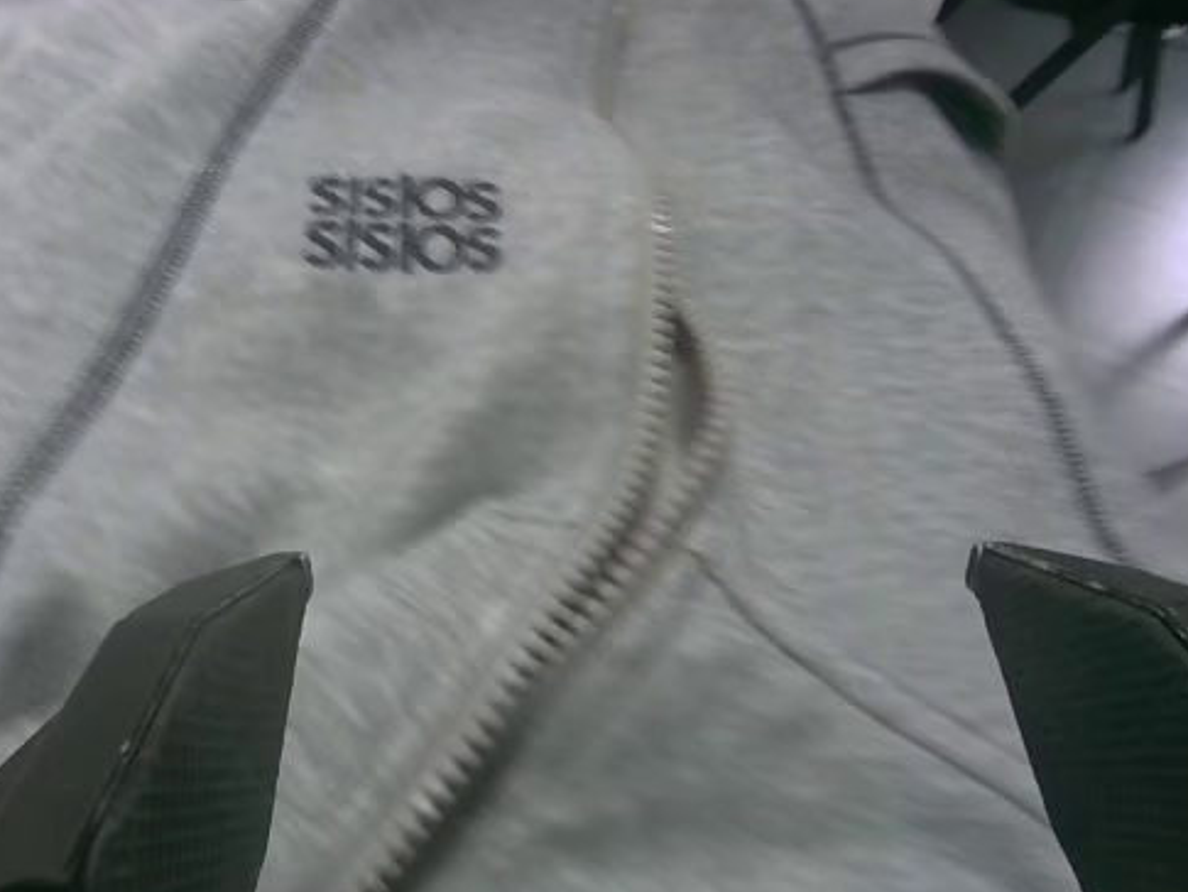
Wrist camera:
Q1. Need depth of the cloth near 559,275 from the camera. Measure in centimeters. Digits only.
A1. 20.1

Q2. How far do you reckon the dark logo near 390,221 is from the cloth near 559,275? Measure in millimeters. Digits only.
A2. 38

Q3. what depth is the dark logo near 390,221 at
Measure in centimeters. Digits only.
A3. 20.4

